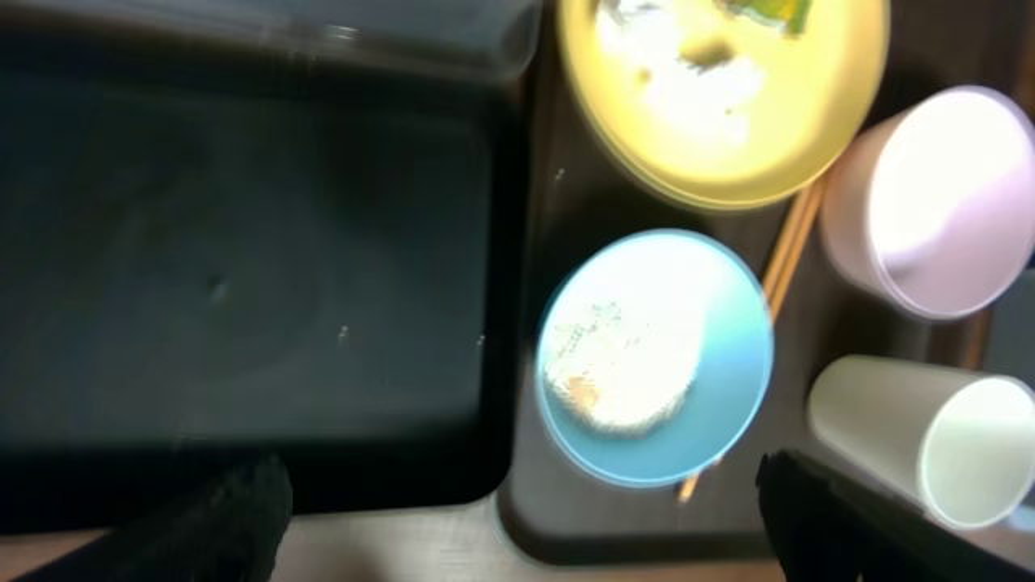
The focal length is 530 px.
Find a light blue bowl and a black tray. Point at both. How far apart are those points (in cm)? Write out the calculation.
Light blue bowl: at (652, 459), depth ≈ 26.9 cm
Black tray: at (264, 202), depth ≈ 23.6 cm
Difference across the image ≈ 22.3 cm
Depth difference = 26.9 − 23.6 = 3.3 cm
Total distance = √(difference across the image² + depth difference²) = √(22.3² + 3.3²) = 22.5 cm
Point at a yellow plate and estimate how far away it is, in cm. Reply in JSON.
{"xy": [820, 65], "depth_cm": 29.2}
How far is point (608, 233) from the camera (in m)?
0.28
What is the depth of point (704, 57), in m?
0.28
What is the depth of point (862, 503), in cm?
6.9
